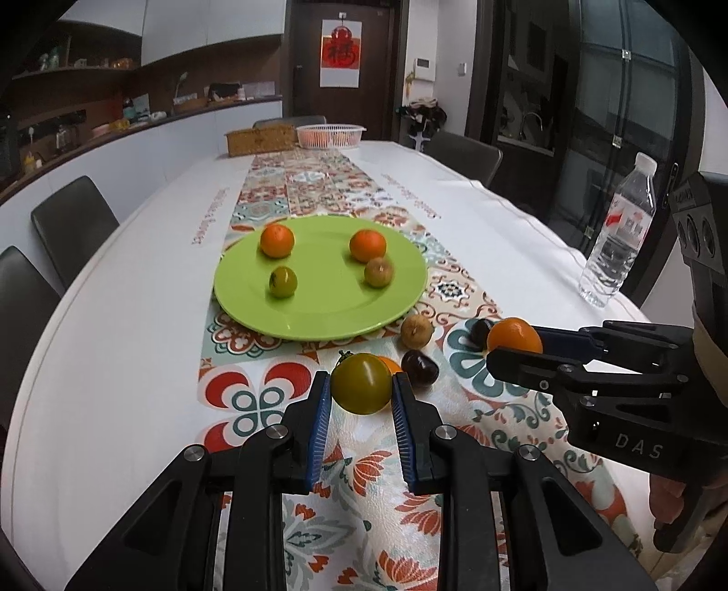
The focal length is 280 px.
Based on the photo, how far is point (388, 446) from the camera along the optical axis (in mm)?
163

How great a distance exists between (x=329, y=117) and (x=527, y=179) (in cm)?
179.2

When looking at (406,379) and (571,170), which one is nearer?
(406,379)

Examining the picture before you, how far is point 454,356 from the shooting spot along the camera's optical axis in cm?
22.0

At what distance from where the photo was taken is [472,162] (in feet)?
2.247

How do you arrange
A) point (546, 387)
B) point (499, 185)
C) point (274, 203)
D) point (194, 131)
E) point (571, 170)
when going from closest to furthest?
point (546, 387), point (274, 203), point (571, 170), point (194, 131), point (499, 185)

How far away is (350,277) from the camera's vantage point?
0.940 ft

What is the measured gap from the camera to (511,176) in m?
1.907

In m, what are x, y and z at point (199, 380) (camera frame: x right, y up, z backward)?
(-0.126, -0.056, -0.189)

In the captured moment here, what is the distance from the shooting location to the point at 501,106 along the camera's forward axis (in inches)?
55.84

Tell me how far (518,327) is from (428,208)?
376 mm

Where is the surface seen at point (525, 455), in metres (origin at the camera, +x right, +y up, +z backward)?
(0.048, -0.043, -0.063)

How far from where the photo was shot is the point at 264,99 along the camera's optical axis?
4.604 feet

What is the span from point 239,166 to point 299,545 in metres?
0.887

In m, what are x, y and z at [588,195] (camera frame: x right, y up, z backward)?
(1.157, 0.578, -0.984)

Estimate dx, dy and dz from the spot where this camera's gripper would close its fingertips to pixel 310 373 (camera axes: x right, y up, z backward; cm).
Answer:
(-3.8, -1.4, -7.2)

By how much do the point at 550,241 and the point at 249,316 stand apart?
0.510 metres

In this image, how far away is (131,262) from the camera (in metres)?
0.314

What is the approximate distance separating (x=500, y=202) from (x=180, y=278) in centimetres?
63.0

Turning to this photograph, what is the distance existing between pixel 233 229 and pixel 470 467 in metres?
0.419

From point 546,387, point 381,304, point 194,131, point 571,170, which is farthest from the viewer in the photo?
point 194,131

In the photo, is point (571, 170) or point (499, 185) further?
point (499, 185)

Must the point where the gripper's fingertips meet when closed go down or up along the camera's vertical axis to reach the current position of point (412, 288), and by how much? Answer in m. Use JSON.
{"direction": "up", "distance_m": 0.053}

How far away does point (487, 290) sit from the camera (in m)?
0.293

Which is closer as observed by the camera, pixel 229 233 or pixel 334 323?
pixel 334 323

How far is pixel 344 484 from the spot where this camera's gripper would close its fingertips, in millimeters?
72

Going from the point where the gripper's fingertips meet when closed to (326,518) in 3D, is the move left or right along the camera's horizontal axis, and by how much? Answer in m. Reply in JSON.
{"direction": "left", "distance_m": 0.019}
